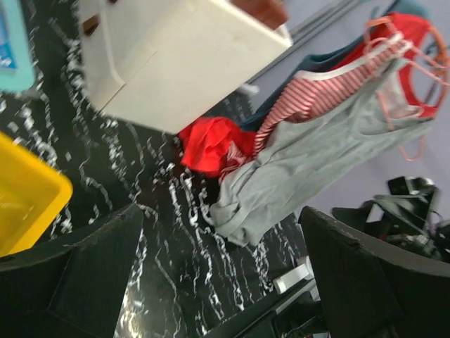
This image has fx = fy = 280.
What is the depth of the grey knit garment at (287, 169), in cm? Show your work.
Physical size ≈ 46.0 cm
Edges: (213, 219), (402, 95)
Size in the image = √((402 − 213)² + (219 − 95)²) = 226 px
Distance = focal length × physical size ÷ size in the image = 280 × 46.0 ÷ 226 = 57.0 cm
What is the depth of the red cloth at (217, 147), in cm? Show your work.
Physical size ≈ 12.3 cm
Edges: (216, 118), (218, 175)
Size in the image = √((218 − 216)² + (175 − 118)²) = 57 px
Distance = focal length × physical size ÷ size in the image = 280 × 12.3 ÷ 57 = 60.4 cm
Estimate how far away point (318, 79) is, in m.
0.497
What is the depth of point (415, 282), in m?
0.060
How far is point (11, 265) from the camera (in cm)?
6.5
